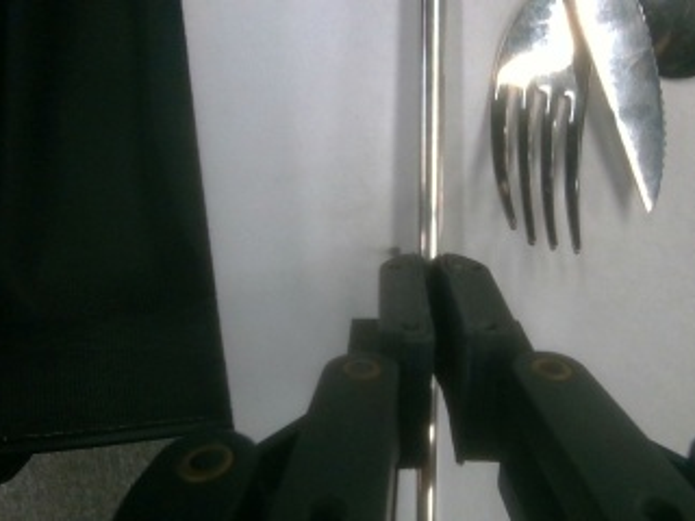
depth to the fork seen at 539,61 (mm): 112
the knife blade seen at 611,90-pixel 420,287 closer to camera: pixel 420,287
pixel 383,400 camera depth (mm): 61
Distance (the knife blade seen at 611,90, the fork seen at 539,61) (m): 0.02
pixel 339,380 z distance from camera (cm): 7
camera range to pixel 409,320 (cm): 8
